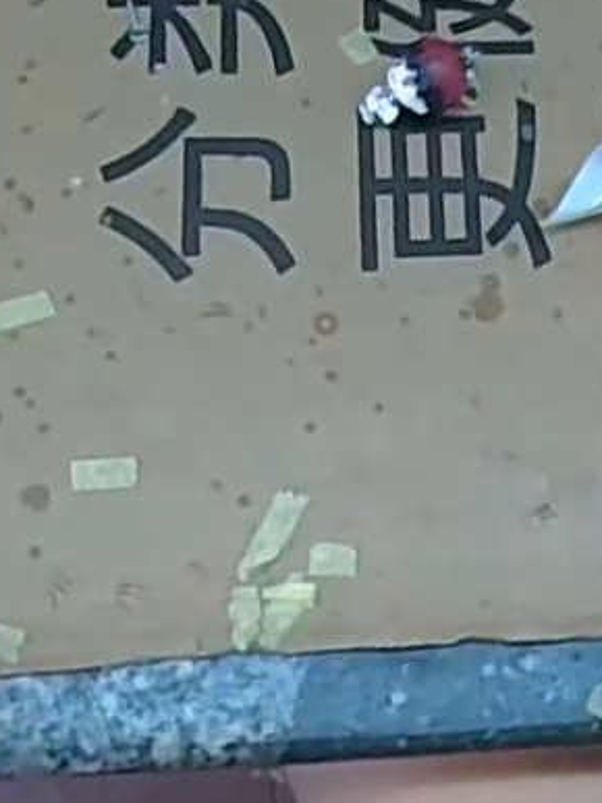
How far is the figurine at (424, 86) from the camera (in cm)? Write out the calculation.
Opposite edges: (359, 101), (476, 78)
Physical size ≈ 3.2 cm
Size in pixels = √((476 - 359)² + (101 - 78)²) = 119 px
Focal length ≈ 1300 px
Depth = focal length × physical size / size in pixels = 1300 × 3.2 / 119 = 35.0 cm
